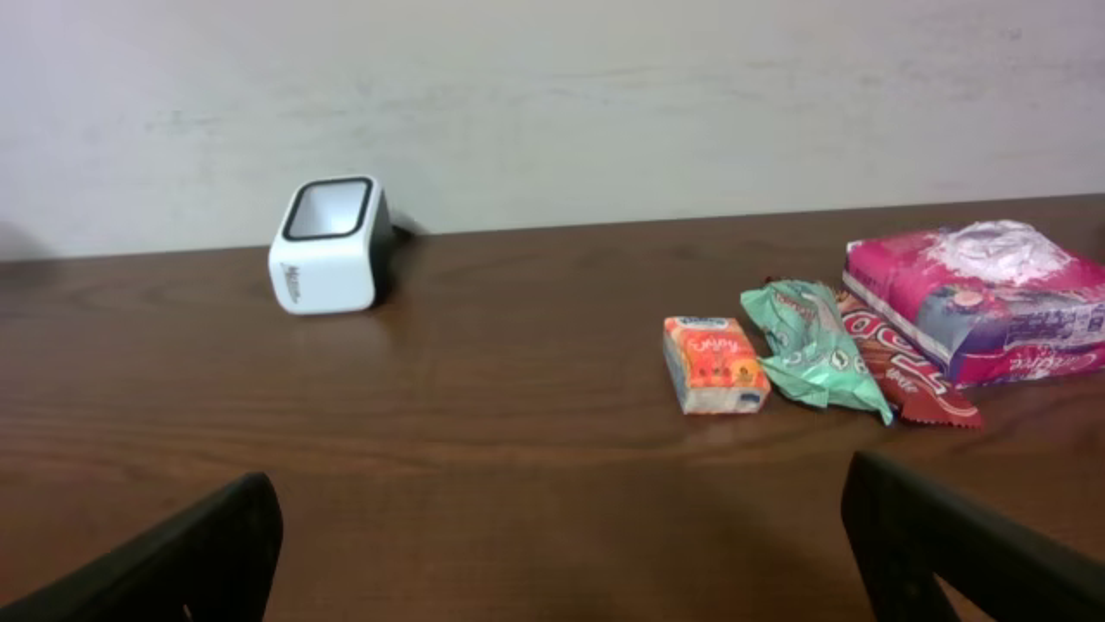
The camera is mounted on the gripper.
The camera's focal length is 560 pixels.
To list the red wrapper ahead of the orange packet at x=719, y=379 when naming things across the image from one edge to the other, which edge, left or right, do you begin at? right
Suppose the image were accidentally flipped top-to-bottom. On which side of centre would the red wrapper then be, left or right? right
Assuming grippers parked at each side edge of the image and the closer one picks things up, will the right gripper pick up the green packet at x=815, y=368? yes
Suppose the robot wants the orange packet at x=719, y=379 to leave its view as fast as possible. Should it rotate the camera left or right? left
